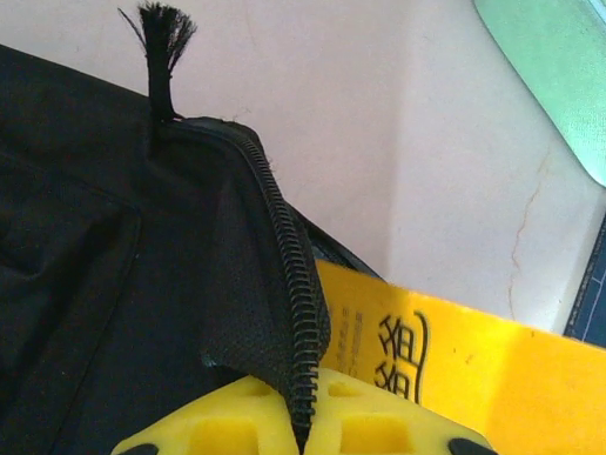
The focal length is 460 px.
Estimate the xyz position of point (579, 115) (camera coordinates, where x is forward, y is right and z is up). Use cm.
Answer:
(34.4, 20.7, 8.4)

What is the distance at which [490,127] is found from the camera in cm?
36.0

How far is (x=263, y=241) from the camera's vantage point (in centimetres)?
9.9

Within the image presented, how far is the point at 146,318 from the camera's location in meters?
0.257

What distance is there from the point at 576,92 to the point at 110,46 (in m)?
0.333

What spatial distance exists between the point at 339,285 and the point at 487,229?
220 mm

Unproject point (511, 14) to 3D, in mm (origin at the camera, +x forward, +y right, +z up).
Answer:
(345, 158, 161)

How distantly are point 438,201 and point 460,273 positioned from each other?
0.178ft

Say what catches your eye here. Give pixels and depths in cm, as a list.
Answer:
- zipper (290, 280): 9.0 cm

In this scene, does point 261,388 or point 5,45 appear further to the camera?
point 5,45

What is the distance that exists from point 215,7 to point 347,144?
0.138 meters

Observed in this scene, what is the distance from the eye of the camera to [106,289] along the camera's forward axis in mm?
260

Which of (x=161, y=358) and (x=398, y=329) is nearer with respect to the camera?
(x=398, y=329)

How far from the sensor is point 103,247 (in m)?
0.264

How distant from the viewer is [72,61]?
0.303 metres

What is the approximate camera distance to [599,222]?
36.7cm

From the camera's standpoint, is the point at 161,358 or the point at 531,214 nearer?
the point at 161,358

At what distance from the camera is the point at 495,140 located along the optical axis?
359mm
